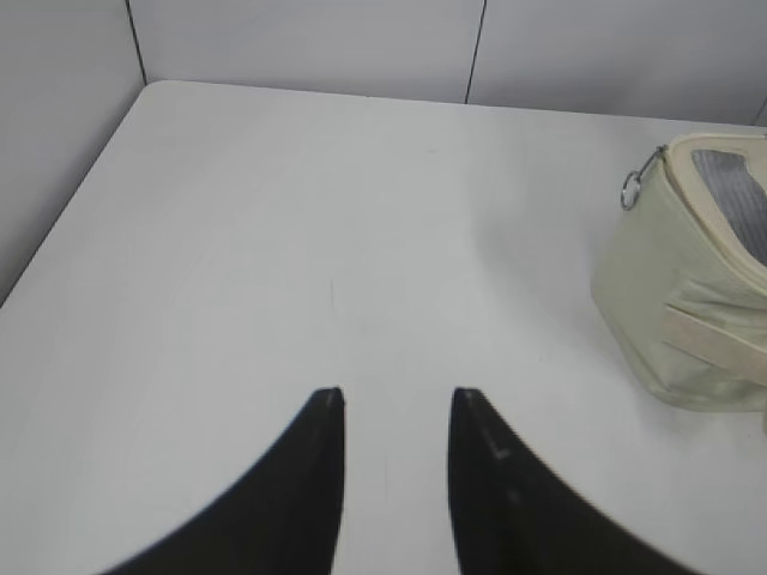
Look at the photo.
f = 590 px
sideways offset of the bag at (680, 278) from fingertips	right by 15.9 centimeters
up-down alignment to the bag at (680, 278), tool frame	down by 4.6 centimeters
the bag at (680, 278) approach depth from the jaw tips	20.5 centimeters
